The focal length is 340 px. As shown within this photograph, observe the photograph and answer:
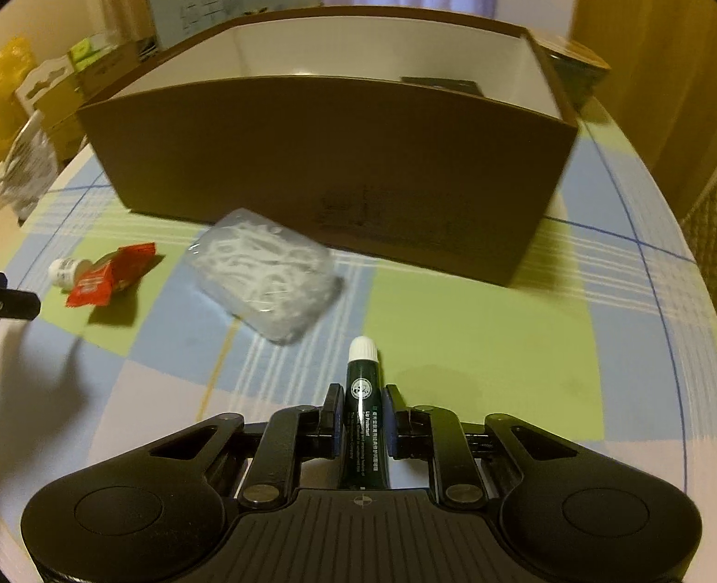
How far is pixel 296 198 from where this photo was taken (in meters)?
0.199

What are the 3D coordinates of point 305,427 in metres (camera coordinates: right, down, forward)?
(-0.015, 0.037, 0.088)

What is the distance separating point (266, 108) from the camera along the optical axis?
150mm

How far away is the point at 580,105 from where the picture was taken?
0.345m

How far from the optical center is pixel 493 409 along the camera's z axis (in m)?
0.163

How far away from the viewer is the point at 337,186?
0.595 feet

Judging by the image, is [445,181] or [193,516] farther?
[445,181]

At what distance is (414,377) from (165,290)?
17.7cm

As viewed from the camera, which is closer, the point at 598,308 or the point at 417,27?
the point at 598,308

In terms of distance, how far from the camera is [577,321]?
188mm

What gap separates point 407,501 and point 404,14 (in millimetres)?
390

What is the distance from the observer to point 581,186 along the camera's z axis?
26.4 cm

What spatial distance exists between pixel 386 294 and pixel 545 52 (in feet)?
1.225

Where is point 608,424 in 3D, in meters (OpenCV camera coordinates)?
(0.145, 0.076, 0.148)

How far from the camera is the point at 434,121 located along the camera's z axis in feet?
0.434

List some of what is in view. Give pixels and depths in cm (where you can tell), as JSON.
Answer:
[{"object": "dark green tube", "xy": [363, 407], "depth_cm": 12.3}, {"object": "brown box", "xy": [326, 174], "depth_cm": 17.7}, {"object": "clear floss-pick case", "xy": [266, 272]}]

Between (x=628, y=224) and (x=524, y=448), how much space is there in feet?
0.940
